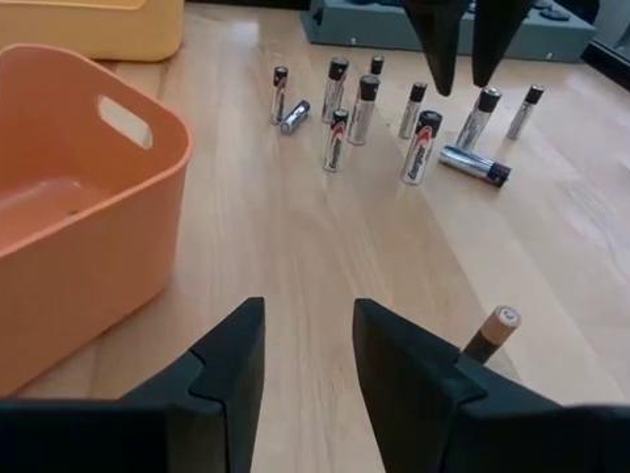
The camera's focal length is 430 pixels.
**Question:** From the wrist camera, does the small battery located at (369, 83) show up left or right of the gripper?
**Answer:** Right

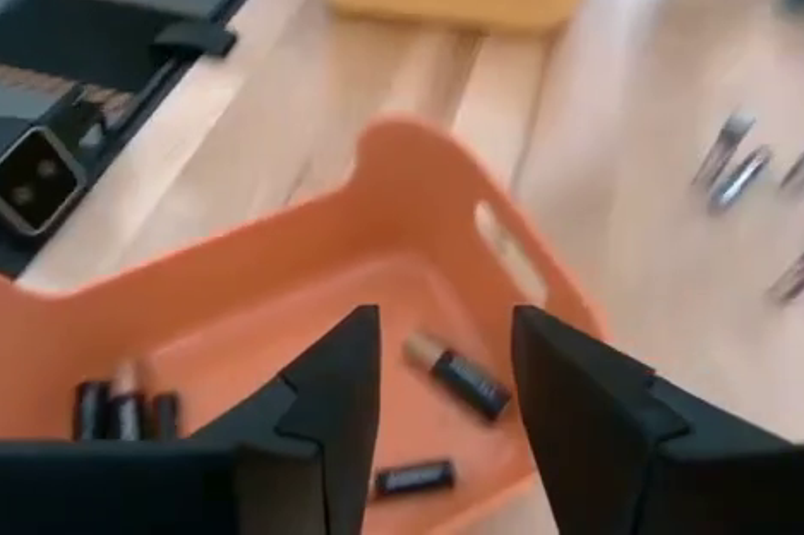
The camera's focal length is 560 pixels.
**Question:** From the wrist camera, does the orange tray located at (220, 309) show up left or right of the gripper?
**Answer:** Left

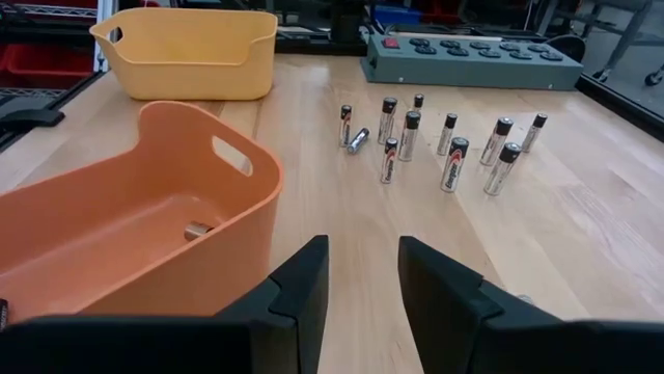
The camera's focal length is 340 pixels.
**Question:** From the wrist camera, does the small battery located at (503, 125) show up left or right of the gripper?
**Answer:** Right

